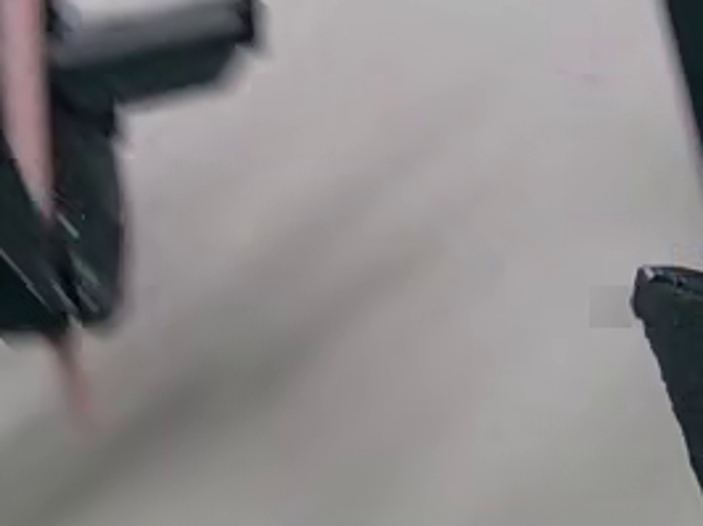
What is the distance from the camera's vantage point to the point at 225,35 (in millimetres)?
220

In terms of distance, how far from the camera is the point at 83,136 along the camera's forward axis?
21.3 centimetres

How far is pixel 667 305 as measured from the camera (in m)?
0.106

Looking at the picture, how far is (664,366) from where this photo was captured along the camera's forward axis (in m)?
0.108

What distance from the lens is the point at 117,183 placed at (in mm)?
219
